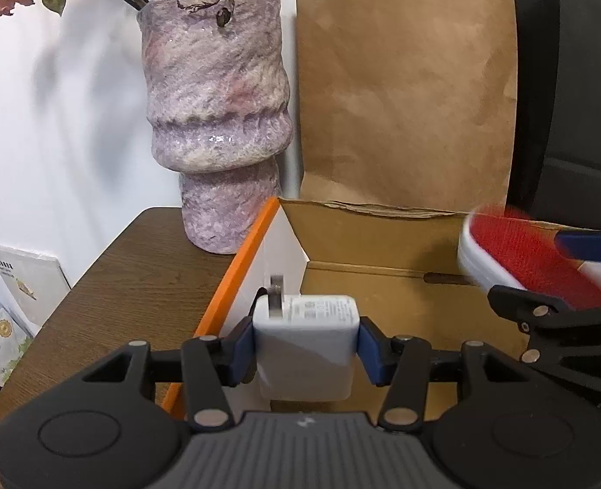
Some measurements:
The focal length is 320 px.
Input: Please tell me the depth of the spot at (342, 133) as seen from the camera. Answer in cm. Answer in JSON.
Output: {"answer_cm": 28.1}
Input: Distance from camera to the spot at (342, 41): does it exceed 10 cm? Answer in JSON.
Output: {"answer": true}
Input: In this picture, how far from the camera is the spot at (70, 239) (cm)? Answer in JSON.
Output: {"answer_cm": 52.6}
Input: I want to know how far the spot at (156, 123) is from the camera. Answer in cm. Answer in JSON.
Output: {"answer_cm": 23.5}
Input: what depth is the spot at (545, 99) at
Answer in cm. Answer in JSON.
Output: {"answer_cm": 18.7}
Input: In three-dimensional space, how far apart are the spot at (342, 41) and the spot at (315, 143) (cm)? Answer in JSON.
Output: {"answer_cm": 10.2}
